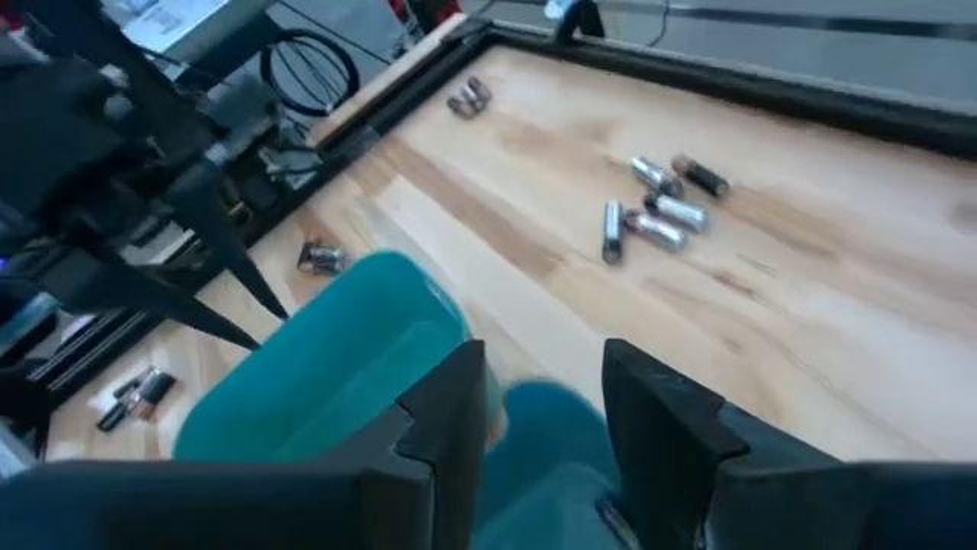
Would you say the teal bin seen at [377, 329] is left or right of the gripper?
Left
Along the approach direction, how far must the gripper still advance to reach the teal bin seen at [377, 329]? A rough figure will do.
26 centimeters
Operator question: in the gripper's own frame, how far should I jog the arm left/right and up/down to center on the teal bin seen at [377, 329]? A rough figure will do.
Left by 10 centimeters and down by 12 centimeters
